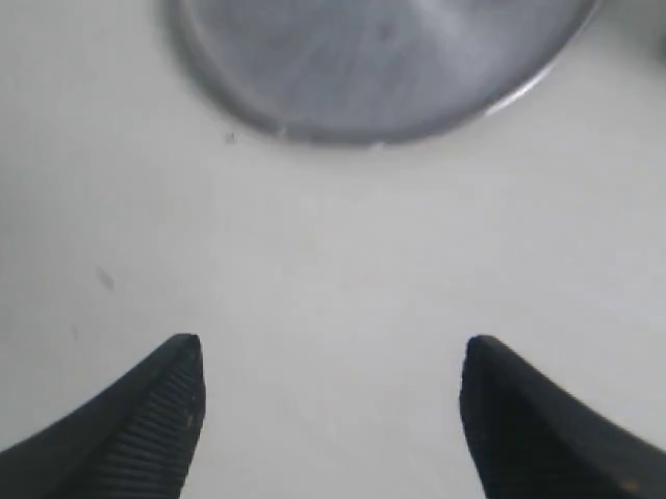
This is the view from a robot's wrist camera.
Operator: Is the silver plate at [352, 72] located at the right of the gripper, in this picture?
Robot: yes
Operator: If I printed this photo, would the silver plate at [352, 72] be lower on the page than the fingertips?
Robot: no
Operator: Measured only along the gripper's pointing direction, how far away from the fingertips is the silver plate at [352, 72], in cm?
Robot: 21.6 centimeters
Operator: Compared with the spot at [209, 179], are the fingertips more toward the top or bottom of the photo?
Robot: bottom
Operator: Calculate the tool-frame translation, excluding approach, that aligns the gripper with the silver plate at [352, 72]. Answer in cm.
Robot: 1.3 centimeters to the right; 5.6 centimeters up
